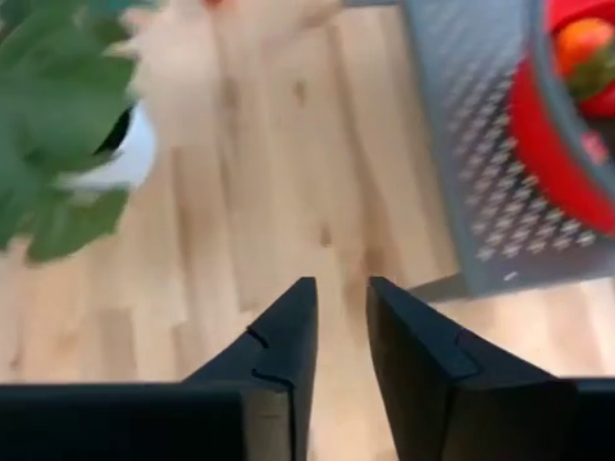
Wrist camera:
Would you say the spot at pixel [251, 126] is behind the spot at pixel [524, 118], depth-wise, from the camera's view? Answer in JSON.
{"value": true}
200 mm: is the spot at pixel [345, 411] farther than that from the camera? Answer in JSON.
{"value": true}
Quick one: the spot at pixel [32, 24] or the spot at pixel [406, 106], which is farther out from the camera? Answer in JSON.
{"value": "spot at pixel [406, 106]"}
Estimate, in the real 3D scene, the distance from the spot at pixel [262, 181] to the spot at pixel [345, 411]. (Unit: millimeters) A rough figure will do. Answer in JSON.
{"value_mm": 209}
Check: the spot at pixel [262, 181] nearer than 800 mm to camera? Answer in JSON.
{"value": true}
Give me the direct distance from the spot at pixel [406, 106] to the spot at pixel [251, 126]. (Unit: millimeters) A rough figure will do. Answer in JSON.
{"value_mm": 151}
